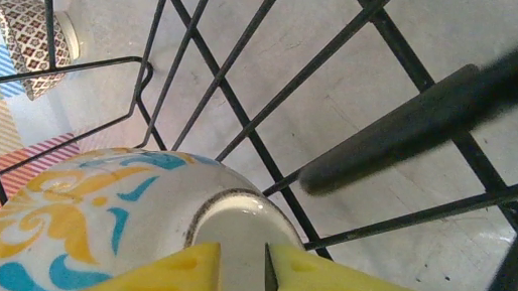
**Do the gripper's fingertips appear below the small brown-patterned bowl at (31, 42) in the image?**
yes

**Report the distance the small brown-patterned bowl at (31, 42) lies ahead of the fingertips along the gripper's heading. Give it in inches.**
12.0

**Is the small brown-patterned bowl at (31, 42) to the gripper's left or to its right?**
left

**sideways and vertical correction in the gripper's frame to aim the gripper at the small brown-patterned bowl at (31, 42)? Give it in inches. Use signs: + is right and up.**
[-8.0, -1.3]

